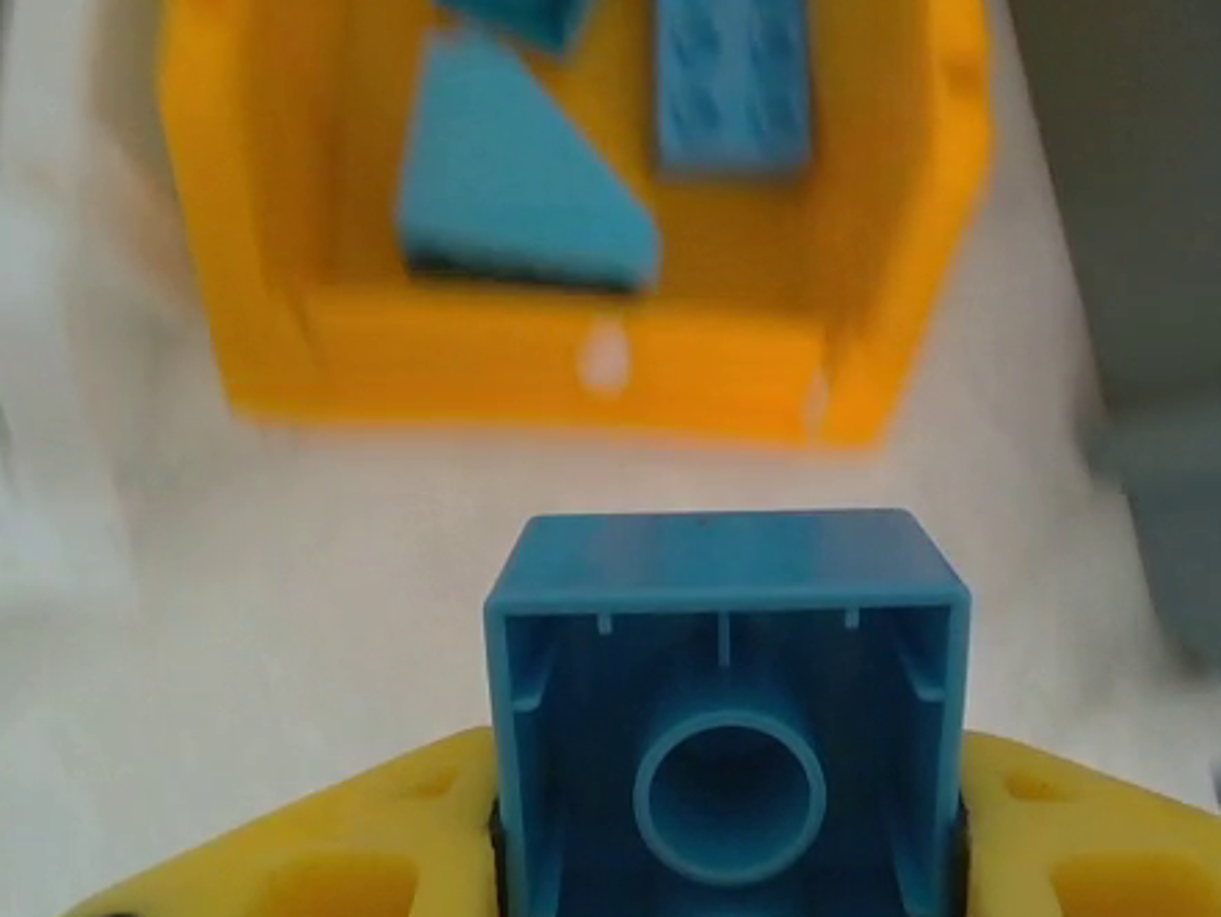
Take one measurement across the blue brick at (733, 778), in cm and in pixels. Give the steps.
Actual span ≈ 3.2 cm
Endpoints: (501, 778), (957, 778)
Apparent span = 957 − 501 = 456 px
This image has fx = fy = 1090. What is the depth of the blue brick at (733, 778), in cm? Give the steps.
Distance = focal length × actual span / apparent span = 1090 × 3.2 / 456 = 7.6 cm
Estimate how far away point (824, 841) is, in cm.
8.6
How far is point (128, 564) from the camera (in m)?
0.17
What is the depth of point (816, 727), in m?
0.09
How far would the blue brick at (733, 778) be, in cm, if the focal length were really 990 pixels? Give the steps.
Distance = focal length × actual span / apparent span = 990 × 3.2 / 456 = 6.9 cm
